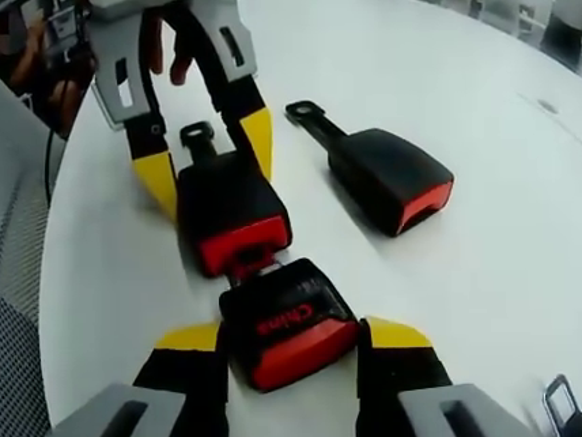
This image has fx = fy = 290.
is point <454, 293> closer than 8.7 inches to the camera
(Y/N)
Y
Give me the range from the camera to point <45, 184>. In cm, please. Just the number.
19.9
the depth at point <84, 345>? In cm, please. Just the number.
11.4
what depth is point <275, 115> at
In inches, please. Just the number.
9.5
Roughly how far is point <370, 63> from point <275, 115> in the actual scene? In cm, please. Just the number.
18.2
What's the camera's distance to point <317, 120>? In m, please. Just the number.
0.226
